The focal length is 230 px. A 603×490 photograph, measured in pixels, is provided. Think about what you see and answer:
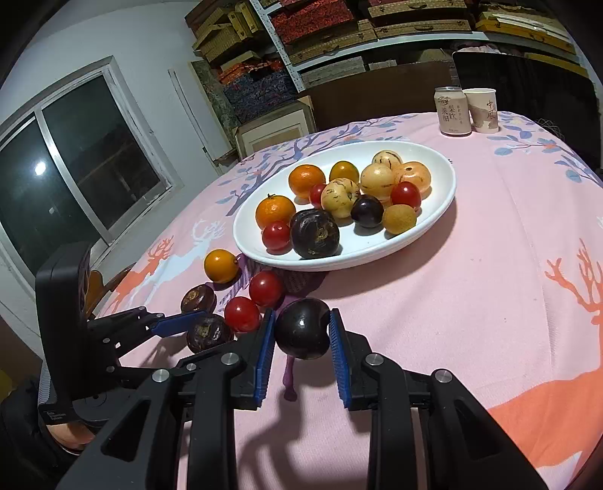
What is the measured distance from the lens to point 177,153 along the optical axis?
1252 mm

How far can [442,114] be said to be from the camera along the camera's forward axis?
30.5 centimetres

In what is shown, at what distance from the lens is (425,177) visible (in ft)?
0.659

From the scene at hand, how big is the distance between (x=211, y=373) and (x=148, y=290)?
0.340m

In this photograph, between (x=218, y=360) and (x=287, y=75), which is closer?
(x=218, y=360)

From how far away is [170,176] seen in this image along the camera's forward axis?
1.277m

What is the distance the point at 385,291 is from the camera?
165 mm

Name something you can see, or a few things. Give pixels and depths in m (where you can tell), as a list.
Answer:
- pink tablecloth [471, 301]: 0.126 m
- dark plum [301, 328]: 0.105 m
- white plate [371, 244]

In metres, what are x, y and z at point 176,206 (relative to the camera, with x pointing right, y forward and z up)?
(-0.814, 1.309, 0.325)

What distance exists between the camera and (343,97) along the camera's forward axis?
107.7 centimetres

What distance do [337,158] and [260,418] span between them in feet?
1.135

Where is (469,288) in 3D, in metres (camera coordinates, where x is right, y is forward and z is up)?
(0.118, 0.133, -0.022)

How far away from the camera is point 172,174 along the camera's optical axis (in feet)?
4.172

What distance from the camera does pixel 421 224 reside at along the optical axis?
148mm

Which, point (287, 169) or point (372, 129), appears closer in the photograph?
point (287, 169)

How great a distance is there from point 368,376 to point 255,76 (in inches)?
73.77

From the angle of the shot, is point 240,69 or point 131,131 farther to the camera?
point 240,69

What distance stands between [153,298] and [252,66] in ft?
5.961
